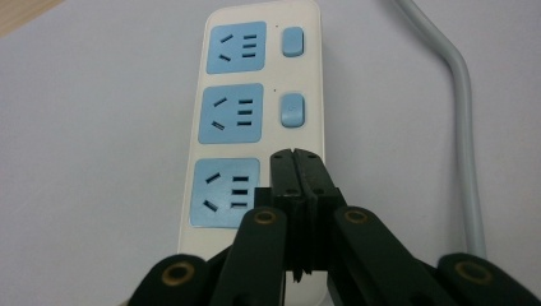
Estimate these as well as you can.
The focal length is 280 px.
Query: Tell me the width of the blue switch at (291, 98) in the real world. Report lengths in mm.
Result: 12
